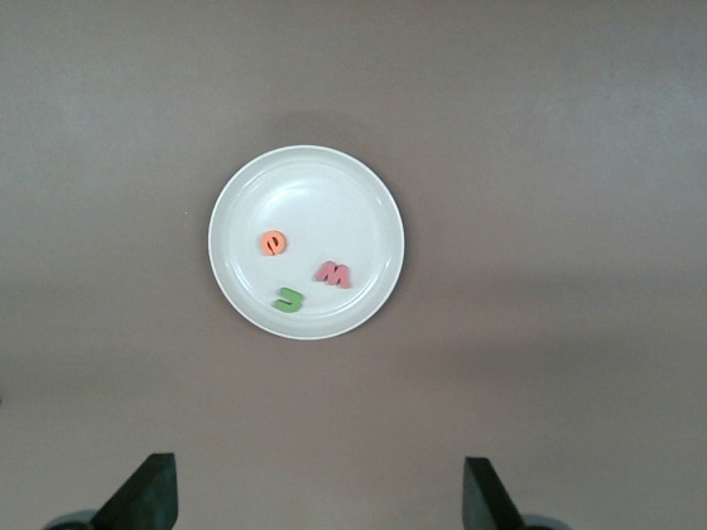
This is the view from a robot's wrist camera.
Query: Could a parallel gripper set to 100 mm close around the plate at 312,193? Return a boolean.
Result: false
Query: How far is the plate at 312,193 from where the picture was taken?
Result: 50.5 cm
